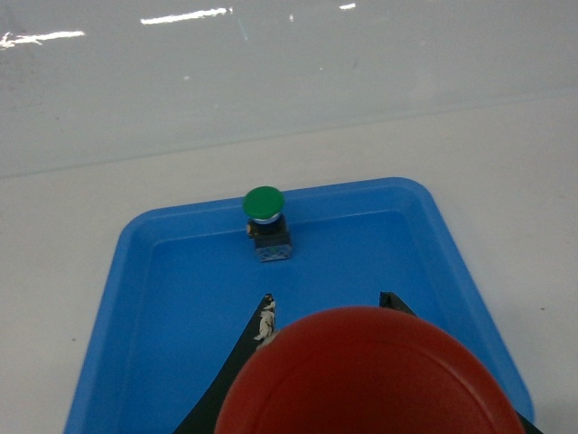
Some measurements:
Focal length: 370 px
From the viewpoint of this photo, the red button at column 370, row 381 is 6.3 cm away.
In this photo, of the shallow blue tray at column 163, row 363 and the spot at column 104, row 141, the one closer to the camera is the shallow blue tray at column 163, row 363.
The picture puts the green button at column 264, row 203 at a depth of 32.8 cm.
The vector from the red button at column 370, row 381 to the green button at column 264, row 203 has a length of 27.3 cm.
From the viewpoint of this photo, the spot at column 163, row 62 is 47.8 cm away.
